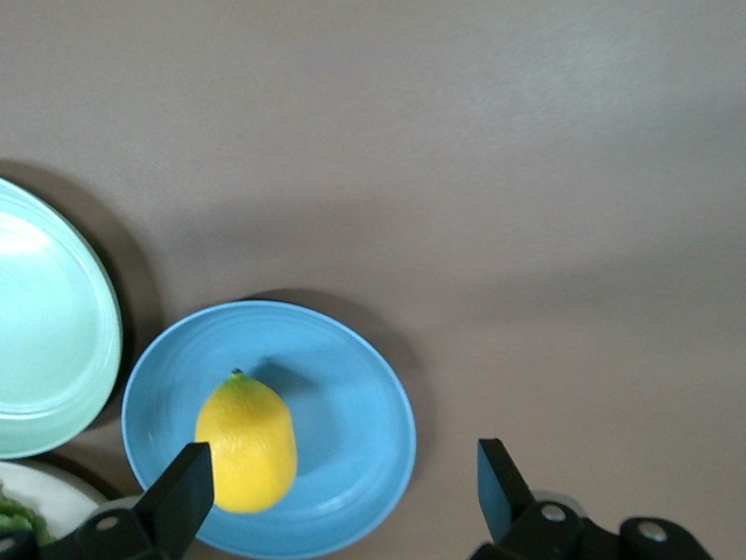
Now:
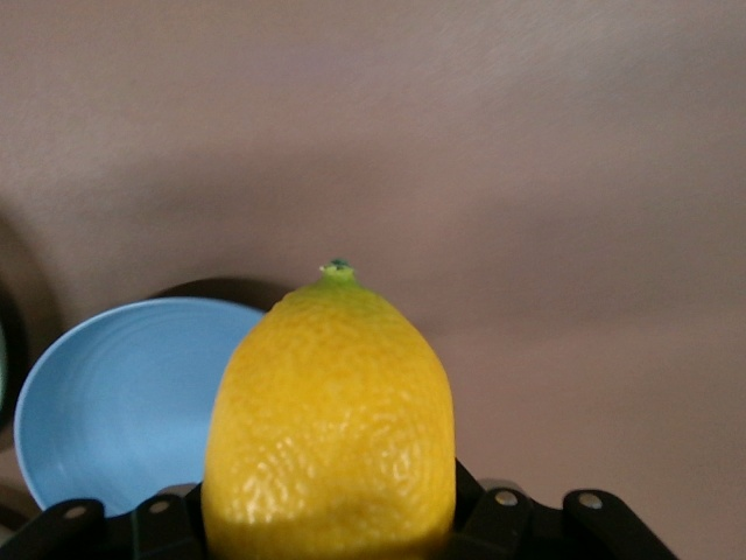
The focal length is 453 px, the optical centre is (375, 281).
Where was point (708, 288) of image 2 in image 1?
[700, 314]
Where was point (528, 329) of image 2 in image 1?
[543, 343]
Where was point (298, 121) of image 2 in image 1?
[362, 168]
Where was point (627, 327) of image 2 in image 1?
[630, 345]
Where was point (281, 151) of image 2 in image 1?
[347, 190]
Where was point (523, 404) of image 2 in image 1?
[539, 410]
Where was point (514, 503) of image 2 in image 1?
on the gripper
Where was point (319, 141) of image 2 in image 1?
[378, 183]
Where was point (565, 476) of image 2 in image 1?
[577, 480]
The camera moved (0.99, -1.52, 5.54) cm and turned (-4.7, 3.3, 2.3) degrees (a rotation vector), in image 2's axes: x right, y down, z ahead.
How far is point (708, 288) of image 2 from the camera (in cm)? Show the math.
Match in image 1: (700, 314)
Lens distortion: small
With the camera's turn undone = (700, 314) rotated by (4.7, -3.3, -2.3) degrees = (662, 264)
Disparity in x = 662 - 708 = -46 px
Pixels from centre = 662 - 375 = 287 px
Depth = (focal length × move right - pixels from centre × move ahead) / disparity = (453 × 0.99 - 287 × 5.54) / (-46) = (448.47 - 1589.98) / (-46) = -1141.51 / (-46) = 24.8 cm
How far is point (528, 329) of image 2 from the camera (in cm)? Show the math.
Match in image 1: (543, 343)
Lens distortion: small
With the camera's turn undone = (543, 343) rotated by (4.7, -3.3, -2.3) degrees = (514, 299)
Disparity in y = 299 - 329 = -30 px
Pixels from centre = 299 - 281 = 18 px
Depth = (focal length × move down - pixels from centre × move ahead) / disparity = (453 × (-1.52) - 18 × 5.54) / (-30) = (-688.56 - 99.72) / (-30) = -788.28 / (-30) = 26.3 cm
